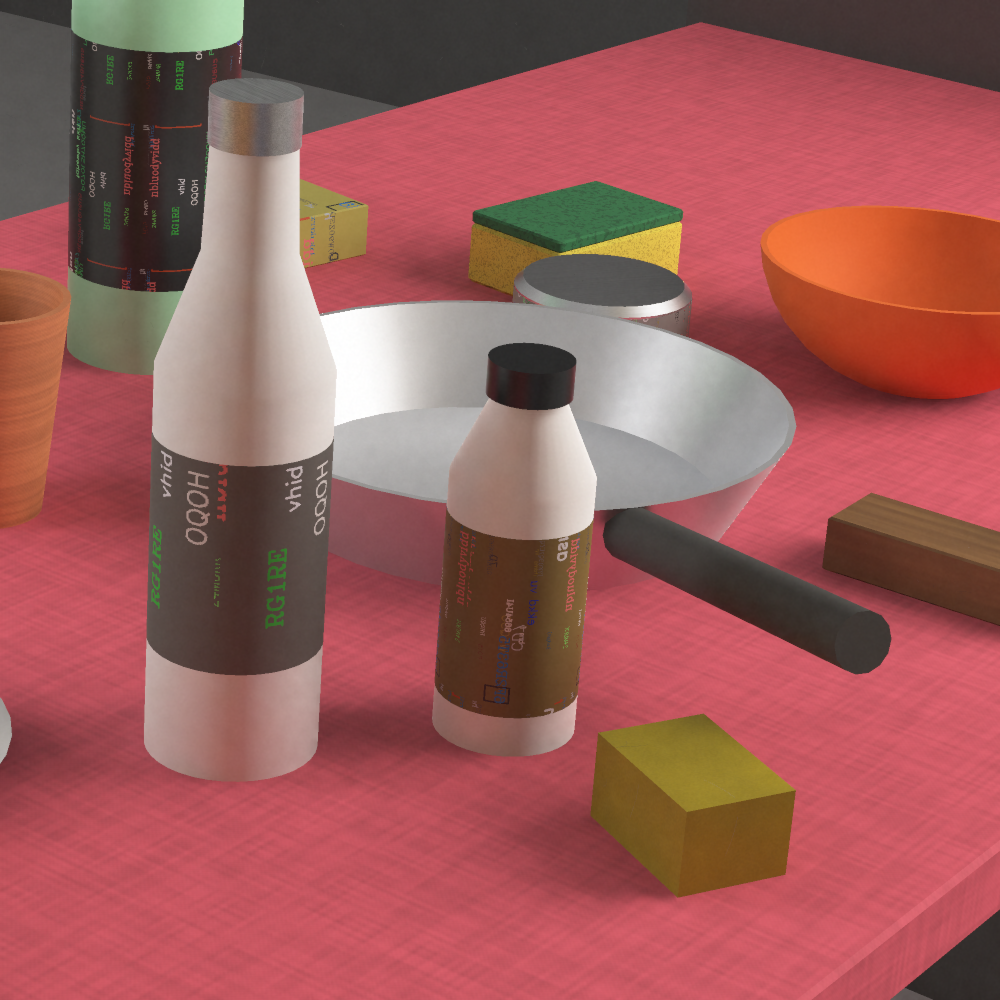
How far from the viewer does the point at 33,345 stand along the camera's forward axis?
1148 mm

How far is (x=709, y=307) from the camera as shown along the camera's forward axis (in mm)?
1492

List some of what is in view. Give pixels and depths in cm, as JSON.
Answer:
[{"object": "block", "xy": [692, 804], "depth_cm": 94.3}, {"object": "bottle", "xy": [241, 467], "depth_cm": 95.6}]

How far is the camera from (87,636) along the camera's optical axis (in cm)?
109.6

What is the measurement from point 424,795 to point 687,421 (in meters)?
0.34

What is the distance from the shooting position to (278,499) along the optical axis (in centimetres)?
96.4

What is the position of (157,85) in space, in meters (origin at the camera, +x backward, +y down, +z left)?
(-1.296, -0.181, 0.149)

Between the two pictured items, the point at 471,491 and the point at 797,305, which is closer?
the point at 471,491

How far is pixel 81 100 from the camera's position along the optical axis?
1.31 metres

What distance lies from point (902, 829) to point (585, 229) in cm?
53.9

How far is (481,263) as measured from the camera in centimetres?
149.3

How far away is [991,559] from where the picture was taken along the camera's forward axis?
1162 mm

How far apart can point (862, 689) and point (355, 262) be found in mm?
504

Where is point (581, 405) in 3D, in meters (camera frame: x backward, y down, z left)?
(-1.325, -0.042, -0.036)

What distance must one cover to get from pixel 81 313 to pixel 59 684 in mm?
330

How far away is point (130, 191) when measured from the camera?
1.31 m

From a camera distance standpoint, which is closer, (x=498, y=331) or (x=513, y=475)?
(x=513, y=475)
